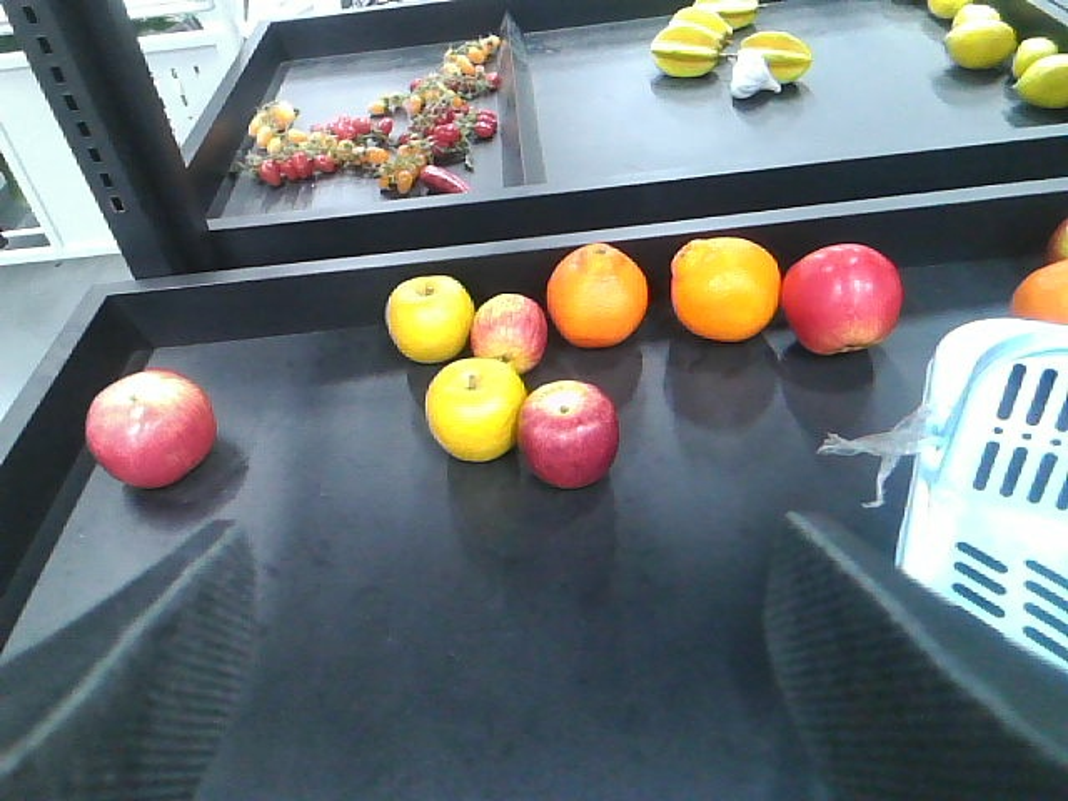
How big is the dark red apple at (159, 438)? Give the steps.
Actual span ≈ 9.0 cm
Endpoints: (119, 378), (183, 474)
Span in the image = sqrt((183 - 119)^2 + (474 - 378)^2) = 115 px
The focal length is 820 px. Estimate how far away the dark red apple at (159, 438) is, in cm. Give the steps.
Distance = focal length * actual span / span in the image = 820 * 9.0 / 115 = 64.2 cm
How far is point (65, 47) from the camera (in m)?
0.668
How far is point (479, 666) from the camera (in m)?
0.518
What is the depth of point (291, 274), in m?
0.778
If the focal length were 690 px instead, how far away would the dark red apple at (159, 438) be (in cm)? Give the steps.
Distance = focal length * actual span / span in the image = 690 * 9.0 / 115 = 54.0 cm
